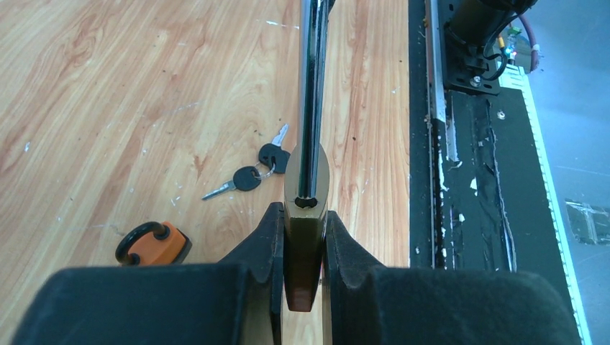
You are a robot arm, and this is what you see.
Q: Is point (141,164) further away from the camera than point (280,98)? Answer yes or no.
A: no
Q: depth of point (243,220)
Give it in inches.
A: Its depth is about 10.6 inches.
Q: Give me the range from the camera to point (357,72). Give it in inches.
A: Depth: 14.5 inches.
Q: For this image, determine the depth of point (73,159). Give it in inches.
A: Around 10.7 inches.
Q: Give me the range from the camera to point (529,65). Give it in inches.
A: Maybe 16.7 inches.
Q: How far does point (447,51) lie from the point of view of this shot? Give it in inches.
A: That's 15.7 inches.
